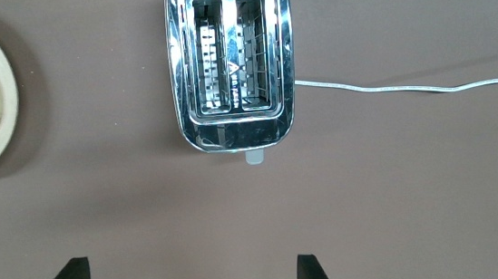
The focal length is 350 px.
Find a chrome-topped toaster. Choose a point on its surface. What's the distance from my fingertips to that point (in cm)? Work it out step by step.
Where the fingertips would meet: at (194, 262), depth ~ 16.4 cm
Chrome-topped toaster: at (229, 49), depth ~ 43.3 cm
Ahead = object depth - fingertip depth = 43.3 - 16.4 = 26.9 cm
Right of the fingertips ~ 2.7 cm
Down from the fingertips ~ -16.5 cm
Total distance = sqrt(ahead**2 + right**2 + down**2) = sqrt(26.9**2 + 2.7**2 + (-16.5)**2) = 31.7 cm
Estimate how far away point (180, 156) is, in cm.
63.7
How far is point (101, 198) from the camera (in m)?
0.644
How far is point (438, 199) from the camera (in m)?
0.676
